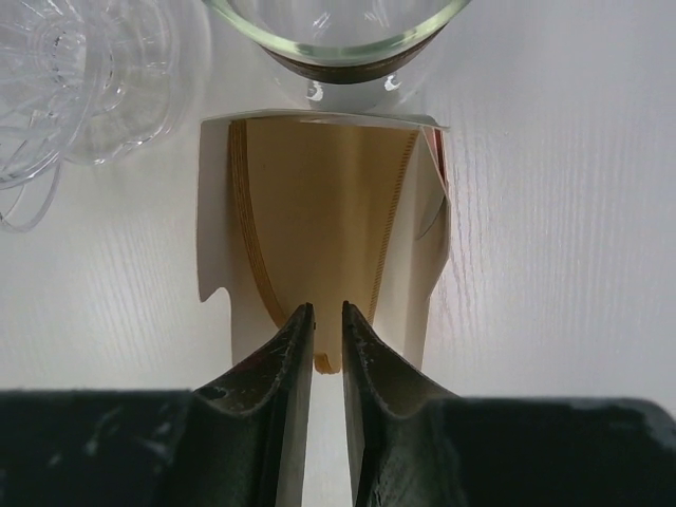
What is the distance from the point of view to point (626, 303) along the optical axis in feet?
0.76

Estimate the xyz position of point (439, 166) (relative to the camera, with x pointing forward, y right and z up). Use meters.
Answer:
(0.209, 0.052, 0.046)

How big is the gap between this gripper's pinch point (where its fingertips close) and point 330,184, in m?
0.07

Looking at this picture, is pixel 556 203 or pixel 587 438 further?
pixel 556 203

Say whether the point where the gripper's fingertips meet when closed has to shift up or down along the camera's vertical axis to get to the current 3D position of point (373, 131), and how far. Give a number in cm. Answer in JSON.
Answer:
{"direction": "up", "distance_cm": 7.7}

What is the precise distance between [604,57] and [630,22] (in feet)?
0.06

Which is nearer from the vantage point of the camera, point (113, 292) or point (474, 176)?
point (474, 176)

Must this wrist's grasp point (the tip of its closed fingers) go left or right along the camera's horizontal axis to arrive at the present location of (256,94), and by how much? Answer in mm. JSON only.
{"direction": "left", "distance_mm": 37}

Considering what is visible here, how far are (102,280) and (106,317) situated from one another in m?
0.02

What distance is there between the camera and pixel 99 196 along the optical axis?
0.732 feet

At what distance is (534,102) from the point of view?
0.664 feet

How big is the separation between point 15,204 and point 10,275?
4.3cm

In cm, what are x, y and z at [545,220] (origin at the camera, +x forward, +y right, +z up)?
(21.8, 11.0, 2.0)

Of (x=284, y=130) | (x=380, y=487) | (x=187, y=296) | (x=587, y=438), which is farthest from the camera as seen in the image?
(x=187, y=296)

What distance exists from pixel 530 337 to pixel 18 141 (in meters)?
0.30

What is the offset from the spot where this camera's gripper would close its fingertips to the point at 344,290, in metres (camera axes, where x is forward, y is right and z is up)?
(0.065, 0.007, 0.003)

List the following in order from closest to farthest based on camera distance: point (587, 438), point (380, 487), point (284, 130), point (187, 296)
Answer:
point (587, 438)
point (380, 487)
point (284, 130)
point (187, 296)

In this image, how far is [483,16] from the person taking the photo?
19.2cm

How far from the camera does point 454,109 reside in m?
0.20

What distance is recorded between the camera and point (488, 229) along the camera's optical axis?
0.22 meters

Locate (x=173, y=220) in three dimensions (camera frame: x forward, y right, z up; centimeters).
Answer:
(22.5, -9.0, 2.0)

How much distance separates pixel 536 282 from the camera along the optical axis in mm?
228

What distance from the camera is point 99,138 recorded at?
213 millimetres

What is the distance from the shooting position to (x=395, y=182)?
0.638 ft

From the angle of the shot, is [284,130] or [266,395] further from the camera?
[284,130]

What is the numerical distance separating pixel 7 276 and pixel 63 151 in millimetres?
85

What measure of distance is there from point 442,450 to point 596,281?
0.773ft
